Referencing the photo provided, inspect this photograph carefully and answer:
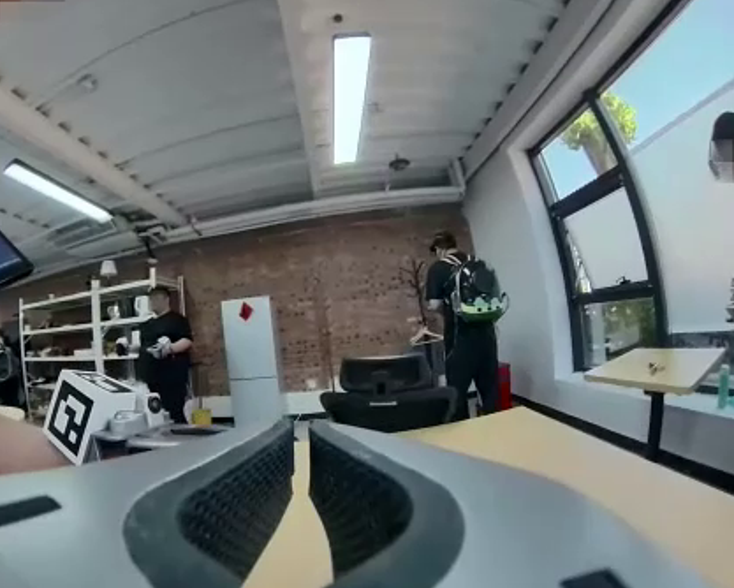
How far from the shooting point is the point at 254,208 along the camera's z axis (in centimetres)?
317.5

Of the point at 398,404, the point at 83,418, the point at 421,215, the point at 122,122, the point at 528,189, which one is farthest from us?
the point at 421,215

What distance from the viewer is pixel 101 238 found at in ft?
7.71

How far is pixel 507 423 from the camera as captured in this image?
2.882ft

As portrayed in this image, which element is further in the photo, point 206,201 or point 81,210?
point 206,201

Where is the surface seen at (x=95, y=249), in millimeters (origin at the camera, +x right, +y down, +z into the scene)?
(-3742, -656, 2538)

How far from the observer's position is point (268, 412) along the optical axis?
2458 millimetres

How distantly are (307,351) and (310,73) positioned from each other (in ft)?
9.13

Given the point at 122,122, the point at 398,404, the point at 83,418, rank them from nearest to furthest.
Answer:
1. the point at 83,418
2. the point at 398,404
3. the point at 122,122

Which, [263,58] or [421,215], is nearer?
[263,58]

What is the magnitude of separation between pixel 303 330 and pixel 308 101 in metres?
2.40

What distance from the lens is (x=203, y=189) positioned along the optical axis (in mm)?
2573

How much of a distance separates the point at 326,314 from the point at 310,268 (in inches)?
23.43

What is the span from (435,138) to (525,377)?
2656mm

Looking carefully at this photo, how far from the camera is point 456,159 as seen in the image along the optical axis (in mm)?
3116

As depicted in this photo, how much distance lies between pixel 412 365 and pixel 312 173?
2262mm

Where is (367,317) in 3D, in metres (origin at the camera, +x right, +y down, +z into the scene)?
(0.005, 0.287, 3.266)

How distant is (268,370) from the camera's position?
249.0 centimetres

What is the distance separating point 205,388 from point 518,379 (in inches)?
145.95

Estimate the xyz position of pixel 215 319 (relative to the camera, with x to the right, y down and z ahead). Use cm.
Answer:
(-187.9, 33.2, 300.0)

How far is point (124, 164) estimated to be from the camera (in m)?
1.72

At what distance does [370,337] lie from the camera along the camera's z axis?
3.25m
